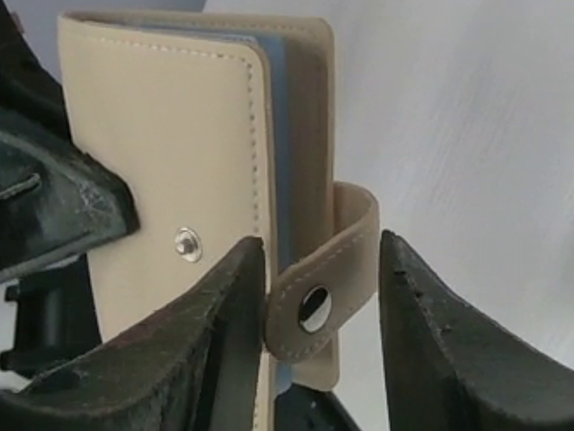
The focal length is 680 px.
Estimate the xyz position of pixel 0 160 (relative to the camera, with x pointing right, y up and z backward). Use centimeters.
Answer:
(-8.4, 1.7, -20.6)

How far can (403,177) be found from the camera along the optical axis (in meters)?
0.406

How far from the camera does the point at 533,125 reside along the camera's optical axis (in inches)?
12.99

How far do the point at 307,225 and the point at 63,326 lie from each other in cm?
33.9

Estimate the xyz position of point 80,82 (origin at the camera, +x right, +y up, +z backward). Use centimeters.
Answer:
(-5.4, 3.5, -17.9)

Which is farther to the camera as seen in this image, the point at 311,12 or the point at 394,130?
the point at 311,12

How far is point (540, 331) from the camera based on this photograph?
31.3cm

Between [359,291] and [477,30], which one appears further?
[477,30]

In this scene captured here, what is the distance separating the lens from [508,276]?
1.088ft

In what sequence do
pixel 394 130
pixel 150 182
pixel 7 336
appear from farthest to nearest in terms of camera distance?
pixel 7 336 → pixel 394 130 → pixel 150 182

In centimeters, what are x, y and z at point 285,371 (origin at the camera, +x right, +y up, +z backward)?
(0.0, -3.9, -17.6)

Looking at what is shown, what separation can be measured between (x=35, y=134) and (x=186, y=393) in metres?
0.145

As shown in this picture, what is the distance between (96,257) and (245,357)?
113 mm

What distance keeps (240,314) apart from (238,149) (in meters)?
0.058

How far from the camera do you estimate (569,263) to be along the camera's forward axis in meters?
0.303

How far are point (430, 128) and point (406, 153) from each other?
2.3 cm

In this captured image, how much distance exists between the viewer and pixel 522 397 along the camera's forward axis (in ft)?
0.221

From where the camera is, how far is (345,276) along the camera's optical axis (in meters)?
0.161

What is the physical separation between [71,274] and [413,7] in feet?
0.936

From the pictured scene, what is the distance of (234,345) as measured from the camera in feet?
0.299

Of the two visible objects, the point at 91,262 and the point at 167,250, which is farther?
the point at 91,262

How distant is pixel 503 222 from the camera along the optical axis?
339mm

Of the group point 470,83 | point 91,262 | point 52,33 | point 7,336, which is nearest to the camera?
point 91,262
